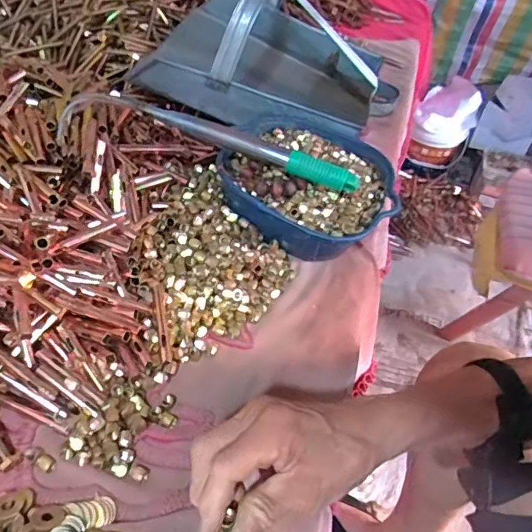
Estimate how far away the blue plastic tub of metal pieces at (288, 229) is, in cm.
64.4
